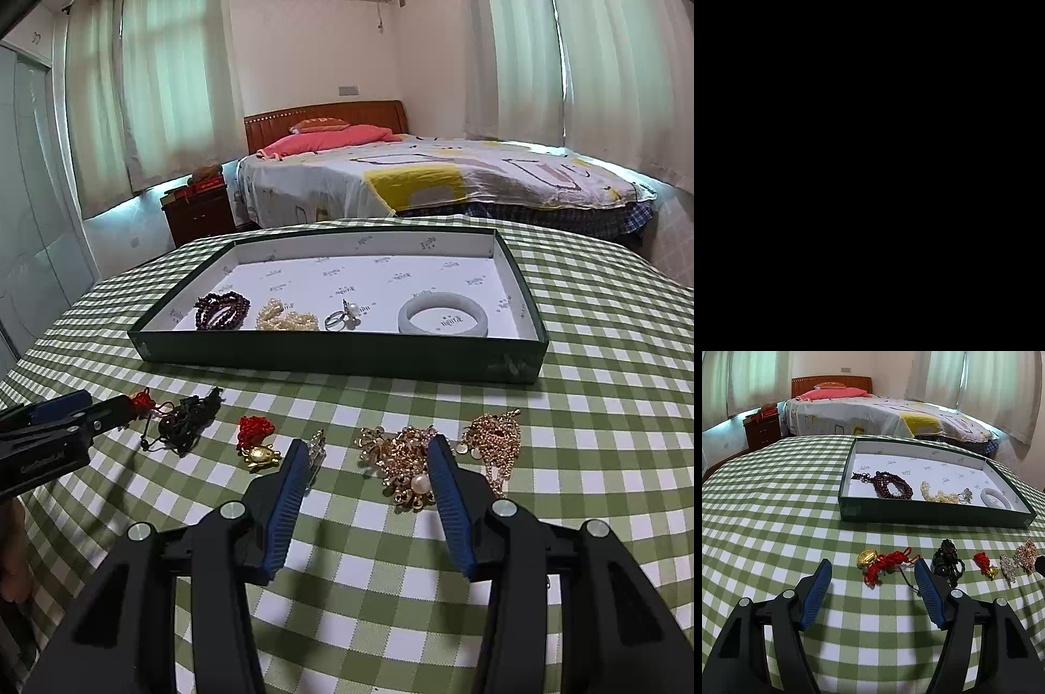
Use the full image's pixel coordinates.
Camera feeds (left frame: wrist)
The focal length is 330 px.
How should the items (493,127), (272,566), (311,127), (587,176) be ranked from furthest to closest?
(311,127) → (493,127) → (587,176) → (272,566)

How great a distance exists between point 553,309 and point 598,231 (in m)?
0.959

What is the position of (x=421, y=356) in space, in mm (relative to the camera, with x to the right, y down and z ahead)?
(44, 5, 189)

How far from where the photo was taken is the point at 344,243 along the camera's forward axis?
14.53 inches

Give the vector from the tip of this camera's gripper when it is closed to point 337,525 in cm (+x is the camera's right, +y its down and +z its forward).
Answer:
(-1.3, 3.7, 0.7)

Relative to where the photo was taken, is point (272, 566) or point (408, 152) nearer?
point (272, 566)

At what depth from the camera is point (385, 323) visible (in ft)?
0.833

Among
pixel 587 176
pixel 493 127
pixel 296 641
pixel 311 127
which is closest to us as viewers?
pixel 296 641

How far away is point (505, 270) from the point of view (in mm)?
272

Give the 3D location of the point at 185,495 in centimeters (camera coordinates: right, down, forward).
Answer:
(-9.2, 8.1, 15.3)

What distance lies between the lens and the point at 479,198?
1.979 feet

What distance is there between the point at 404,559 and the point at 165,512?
0.423 ft

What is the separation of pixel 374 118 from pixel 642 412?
290.8 cm

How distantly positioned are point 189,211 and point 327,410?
84.91 inches

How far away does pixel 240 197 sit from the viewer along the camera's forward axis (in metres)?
2.182

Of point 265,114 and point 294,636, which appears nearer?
point 294,636

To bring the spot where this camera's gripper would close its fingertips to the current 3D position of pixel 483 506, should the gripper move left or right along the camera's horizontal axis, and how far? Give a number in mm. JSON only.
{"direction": "right", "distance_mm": 28}

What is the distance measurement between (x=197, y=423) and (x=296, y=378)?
7.3 centimetres

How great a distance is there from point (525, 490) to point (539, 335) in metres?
0.094

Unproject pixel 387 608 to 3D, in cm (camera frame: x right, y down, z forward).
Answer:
(1.5, 10.4, 9.9)

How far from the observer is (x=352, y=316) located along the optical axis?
257 millimetres

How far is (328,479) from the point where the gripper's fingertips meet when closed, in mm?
40

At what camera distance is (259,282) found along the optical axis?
1.156 feet

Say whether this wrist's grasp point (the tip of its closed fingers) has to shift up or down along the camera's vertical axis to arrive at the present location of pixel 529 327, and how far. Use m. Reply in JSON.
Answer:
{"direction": "up", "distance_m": 0.059}

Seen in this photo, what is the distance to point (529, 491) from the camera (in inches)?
5.05

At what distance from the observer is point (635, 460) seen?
12.2 centimetres

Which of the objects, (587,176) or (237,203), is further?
(237,203)
